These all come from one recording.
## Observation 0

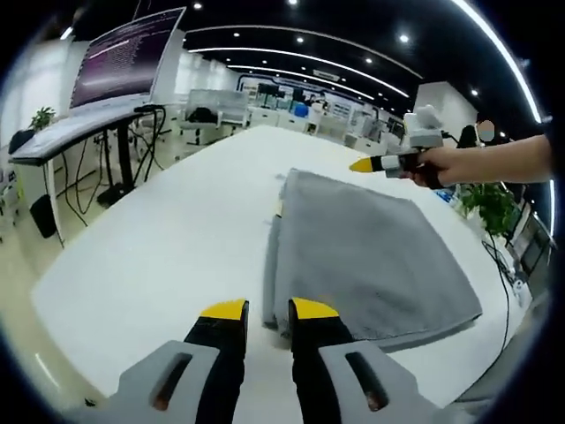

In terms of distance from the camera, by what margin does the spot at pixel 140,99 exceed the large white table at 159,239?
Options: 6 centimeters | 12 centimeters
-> 6 centimeters
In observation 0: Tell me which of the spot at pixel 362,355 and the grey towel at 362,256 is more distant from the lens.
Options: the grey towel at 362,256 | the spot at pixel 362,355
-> the grey towel at 362,256
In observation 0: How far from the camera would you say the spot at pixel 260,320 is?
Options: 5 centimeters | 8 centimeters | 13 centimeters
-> 13 centimeters
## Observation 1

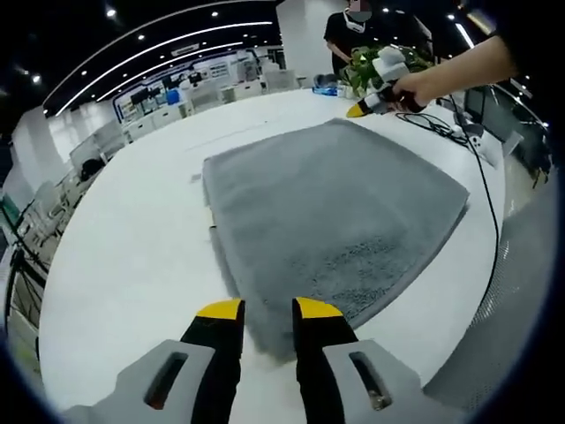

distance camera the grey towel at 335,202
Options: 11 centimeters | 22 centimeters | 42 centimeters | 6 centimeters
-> 22 centimeters
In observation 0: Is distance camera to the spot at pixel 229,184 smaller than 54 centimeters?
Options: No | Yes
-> Yes
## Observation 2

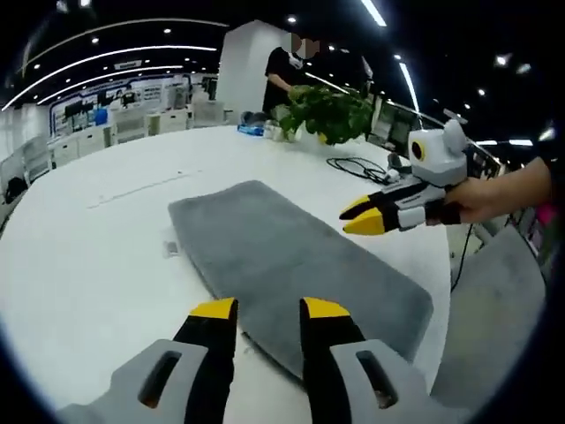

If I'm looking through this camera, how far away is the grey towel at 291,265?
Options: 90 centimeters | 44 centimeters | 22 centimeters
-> 22 centimeters
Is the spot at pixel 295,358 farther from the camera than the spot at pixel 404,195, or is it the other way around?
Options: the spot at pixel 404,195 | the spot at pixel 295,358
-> the spot at pixel 404,195
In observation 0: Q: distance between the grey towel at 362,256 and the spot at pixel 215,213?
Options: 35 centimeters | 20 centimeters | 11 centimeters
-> 20 centimeters
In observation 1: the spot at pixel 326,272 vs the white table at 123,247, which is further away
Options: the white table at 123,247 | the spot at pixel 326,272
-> the white table at 123,247
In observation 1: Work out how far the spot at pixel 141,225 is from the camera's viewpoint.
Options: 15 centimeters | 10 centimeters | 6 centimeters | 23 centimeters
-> 23 centimeters
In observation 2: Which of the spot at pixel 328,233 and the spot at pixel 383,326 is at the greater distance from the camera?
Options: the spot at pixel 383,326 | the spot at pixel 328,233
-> the spot at pixel 328,233
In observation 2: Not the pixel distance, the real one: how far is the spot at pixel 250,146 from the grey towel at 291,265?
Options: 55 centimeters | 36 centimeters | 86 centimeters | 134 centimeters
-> 55 centimeters
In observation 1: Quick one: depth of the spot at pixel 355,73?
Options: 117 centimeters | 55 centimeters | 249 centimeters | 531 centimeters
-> 55 centimeters
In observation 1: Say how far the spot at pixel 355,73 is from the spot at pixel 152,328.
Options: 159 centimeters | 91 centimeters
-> 91 centimeters
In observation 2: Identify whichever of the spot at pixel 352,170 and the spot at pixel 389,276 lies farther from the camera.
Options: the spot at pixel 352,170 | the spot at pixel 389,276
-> the spot at pixel 352,170
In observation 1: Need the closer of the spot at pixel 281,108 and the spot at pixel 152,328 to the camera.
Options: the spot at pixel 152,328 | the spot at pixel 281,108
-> the spot at pixel 152,328
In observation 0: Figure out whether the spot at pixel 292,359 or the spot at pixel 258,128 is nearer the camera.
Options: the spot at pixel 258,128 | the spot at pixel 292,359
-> the spot at pixel 292,359
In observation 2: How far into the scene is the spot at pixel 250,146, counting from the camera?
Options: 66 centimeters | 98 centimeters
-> 66 centimeters
